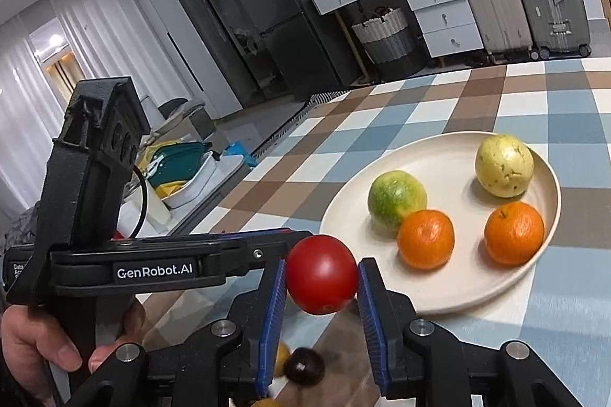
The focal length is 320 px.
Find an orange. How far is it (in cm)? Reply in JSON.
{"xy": [425, 234], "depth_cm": 20.2}
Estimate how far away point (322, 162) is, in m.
0.445
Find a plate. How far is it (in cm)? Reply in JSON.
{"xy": [440, 161], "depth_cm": 30.4}
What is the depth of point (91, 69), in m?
2.640
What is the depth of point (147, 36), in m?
2.995
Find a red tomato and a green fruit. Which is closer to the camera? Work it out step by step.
Red tomato: pixel (321, 270), depth ≈ 11.1 cm
Green fruit: pixel (397, 194), depth ≈ 23.4 cm
Comparison: 11.1 < 23.4
Closer: red tomato
